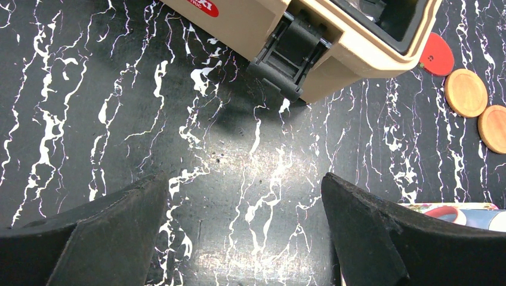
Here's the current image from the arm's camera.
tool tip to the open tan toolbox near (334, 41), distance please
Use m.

roughly 0.148 m

